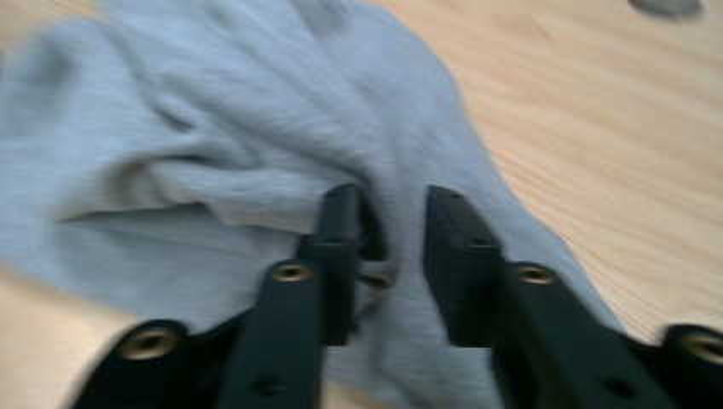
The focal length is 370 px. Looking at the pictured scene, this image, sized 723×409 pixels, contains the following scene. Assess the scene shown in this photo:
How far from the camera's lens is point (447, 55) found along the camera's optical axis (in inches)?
9.18

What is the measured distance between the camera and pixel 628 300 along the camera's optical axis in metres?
0.149

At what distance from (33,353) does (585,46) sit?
0.327m

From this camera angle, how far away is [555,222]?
16.8 centimetres

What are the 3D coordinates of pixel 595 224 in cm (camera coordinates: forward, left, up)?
(16.8, -10.7, -0.9)

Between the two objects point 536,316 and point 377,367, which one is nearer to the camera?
point 536,316

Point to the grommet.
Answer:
[669, 5]

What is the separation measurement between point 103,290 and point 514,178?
0.187m

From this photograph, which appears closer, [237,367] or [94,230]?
[237,367]

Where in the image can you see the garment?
(256, 145)

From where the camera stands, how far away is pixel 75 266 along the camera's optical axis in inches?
6.02

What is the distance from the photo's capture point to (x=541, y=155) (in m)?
0.189

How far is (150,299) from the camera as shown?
5.66 inches

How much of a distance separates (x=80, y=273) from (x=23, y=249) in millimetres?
30

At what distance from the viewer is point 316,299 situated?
64 millimetres

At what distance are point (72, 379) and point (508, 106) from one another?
0.237m

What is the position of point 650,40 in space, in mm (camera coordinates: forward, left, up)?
(237, -187, 106)

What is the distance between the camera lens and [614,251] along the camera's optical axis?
16.0cm

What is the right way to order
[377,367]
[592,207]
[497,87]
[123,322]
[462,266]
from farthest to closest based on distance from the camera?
[497,87], [592,207], [123,322], [377,367], [462,266]
